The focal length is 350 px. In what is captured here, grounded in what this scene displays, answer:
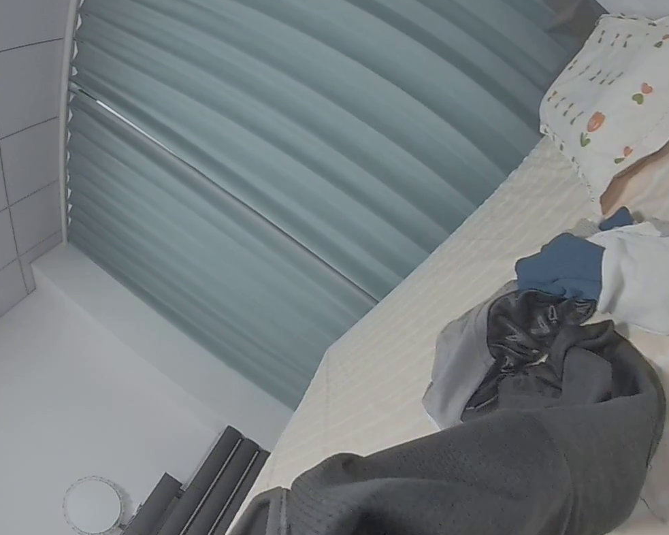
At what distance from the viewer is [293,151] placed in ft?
5.803

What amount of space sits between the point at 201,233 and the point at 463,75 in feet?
5.902

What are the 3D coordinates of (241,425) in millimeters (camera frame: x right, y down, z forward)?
(-785, 1358, 2763)

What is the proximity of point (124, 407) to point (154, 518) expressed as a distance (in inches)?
41.16

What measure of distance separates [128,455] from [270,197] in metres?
2.408

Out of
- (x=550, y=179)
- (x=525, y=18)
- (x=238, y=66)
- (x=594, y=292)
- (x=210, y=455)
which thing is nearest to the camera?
(x=594, y=292)

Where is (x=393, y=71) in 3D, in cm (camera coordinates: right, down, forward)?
(26.8, -83.7, 143.2)

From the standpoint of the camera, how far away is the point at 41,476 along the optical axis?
6.160 ft

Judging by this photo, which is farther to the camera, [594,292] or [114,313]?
[114,313]

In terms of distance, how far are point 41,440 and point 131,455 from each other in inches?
30.95

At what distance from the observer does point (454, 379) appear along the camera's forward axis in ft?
1.802

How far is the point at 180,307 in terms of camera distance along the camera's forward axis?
2824 millimetres

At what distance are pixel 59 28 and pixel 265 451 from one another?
348.0 cm

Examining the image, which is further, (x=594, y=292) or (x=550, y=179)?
(x=550, y=179)

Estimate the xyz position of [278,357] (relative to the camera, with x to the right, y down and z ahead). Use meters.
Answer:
(-0.440, 0.713, 2.724)

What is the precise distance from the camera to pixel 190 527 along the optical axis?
6.650ft

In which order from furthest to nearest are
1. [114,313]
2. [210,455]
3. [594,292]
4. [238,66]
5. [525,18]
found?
[114,313]
[210,455]
[238,66]
[525,18]
[594,292]

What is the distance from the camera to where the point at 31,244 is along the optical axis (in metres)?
2.436

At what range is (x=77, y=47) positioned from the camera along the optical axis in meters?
1.740

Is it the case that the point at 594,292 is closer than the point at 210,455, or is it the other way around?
the point at 594,292

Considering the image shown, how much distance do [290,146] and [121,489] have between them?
111.82 inches

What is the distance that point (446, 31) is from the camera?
128.7cm

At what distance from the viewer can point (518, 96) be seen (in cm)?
133.2
